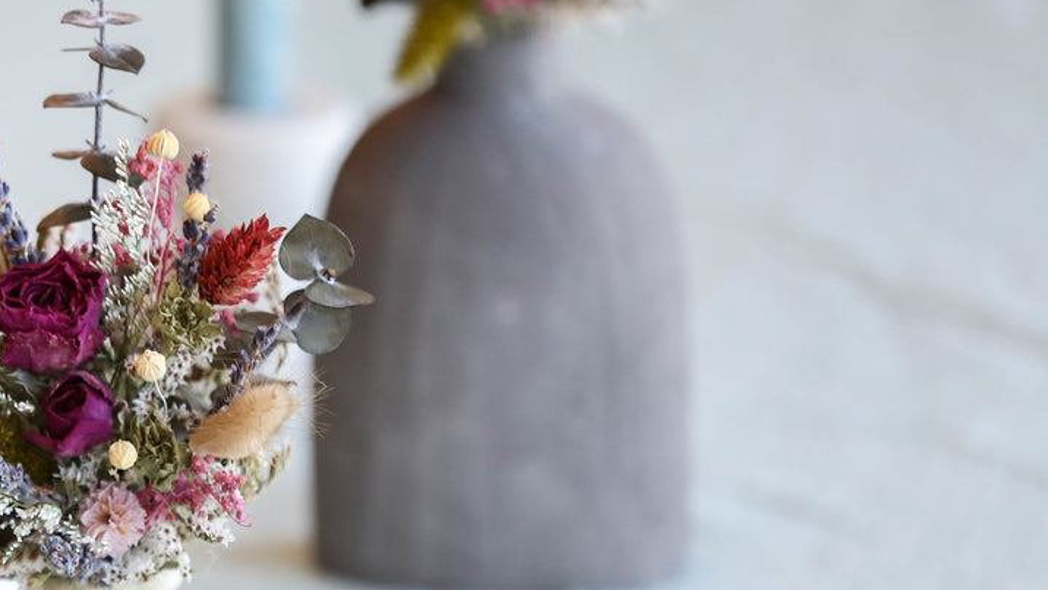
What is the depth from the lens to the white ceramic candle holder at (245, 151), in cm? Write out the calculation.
Edge pixels: (153, 121), (362, 121)
True size across the line of sight ≈ 7.1 cm
Apparent size = 362 - 153 = 209 px
Focal length ≈ 5260 px
Depth = focal length * true size / apparent size = 5260 * 7.1 / 209 = 178.7 cm
